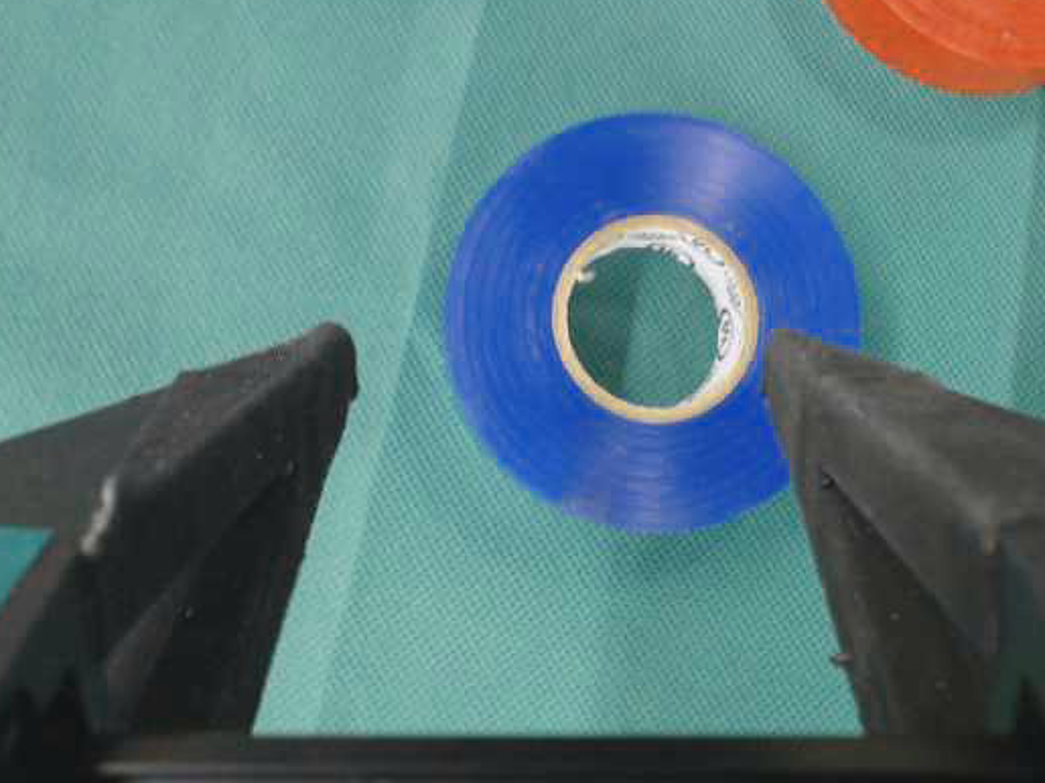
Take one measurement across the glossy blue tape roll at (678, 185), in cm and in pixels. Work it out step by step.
Real size ≈ 7.4 cm
Edges: (552, 502), (738, 135)
Size in the image = sqrt((738 - 552)^2 + (502 - 135)^2) = 411 px
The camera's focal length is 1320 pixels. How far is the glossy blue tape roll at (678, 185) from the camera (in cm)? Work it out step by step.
Depth = focal length * real size / size in the image = 1320 * 7.4 / 411 = 23.8 cm
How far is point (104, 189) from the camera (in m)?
0.240
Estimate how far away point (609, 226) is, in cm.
23.4
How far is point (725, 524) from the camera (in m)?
0.247
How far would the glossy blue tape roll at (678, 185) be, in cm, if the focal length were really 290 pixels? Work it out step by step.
Depth = focal length * real size / size in the image = 290 * 7.4 / 411 = 5.2 cm
